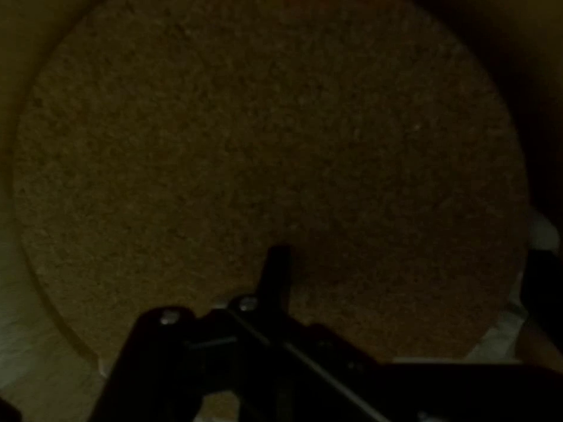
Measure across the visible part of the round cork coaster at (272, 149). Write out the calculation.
Actual size: about 17.9 cm
Edge pixels: (13, 184), (524, 173)
Size in the image = sqrt((524 - 13)^2 + (184 - 173)^2) = 511 px
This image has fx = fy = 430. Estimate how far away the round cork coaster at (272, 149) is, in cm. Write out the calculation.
Distance from the camera = focal length * actual size / size in the image = 430 * 17.9 / 511 = 15.1 cm
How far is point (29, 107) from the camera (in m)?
0.147
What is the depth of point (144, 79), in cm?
14.3
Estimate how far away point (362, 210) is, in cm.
15.2
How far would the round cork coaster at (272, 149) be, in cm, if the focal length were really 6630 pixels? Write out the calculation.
Distance from the camera = focal length * actual size / size in the image = 6630 * 17.9 / 511 = 232.2 cm
